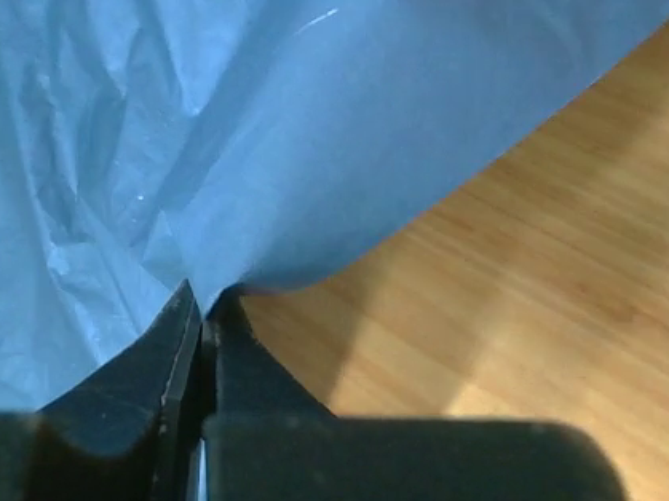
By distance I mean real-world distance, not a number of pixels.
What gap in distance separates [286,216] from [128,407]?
0.080 meters

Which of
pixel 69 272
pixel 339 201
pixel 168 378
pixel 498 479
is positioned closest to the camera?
pixel 498 479

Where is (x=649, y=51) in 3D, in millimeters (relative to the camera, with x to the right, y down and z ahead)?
(68, -44, 157)

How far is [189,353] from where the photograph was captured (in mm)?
100

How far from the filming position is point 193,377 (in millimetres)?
93

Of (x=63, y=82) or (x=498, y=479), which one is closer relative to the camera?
(x=498, y=479)

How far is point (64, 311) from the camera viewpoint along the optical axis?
247mm

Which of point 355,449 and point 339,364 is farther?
point 339,364

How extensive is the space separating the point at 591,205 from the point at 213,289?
9.2 centimetres

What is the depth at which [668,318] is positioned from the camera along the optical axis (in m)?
0.168

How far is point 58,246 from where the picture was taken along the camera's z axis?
9.58 inches

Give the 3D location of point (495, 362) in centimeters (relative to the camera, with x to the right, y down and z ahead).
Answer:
(4.1, 2.9, 18.8)

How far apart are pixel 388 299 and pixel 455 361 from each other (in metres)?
0.024

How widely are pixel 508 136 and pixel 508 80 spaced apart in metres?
0.012

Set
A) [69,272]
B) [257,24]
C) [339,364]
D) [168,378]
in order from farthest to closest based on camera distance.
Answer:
[69,272]
[339,364]
[257,24]
[168,378]

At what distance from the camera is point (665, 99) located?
0.518ft

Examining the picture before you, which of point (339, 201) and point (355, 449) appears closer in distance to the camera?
point (355, 449)

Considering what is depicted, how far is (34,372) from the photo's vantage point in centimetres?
26.3

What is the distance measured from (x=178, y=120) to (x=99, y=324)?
8.1 cm

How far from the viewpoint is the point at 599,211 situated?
169mm

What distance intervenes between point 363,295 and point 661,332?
0.240ft

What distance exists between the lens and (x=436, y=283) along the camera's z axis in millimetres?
190

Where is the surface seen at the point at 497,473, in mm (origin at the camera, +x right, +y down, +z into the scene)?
(7, 10, 34)
